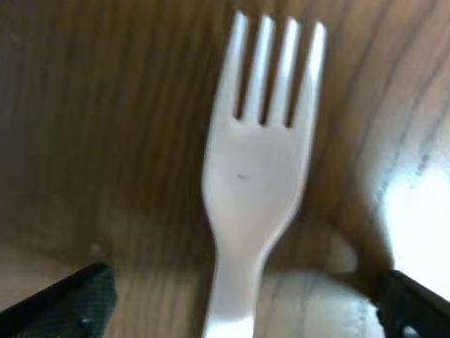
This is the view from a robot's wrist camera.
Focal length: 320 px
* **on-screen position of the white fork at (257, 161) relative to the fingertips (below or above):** above
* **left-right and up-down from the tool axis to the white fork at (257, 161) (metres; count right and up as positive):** (0.004, 0.039)
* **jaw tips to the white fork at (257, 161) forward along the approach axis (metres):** 0.007
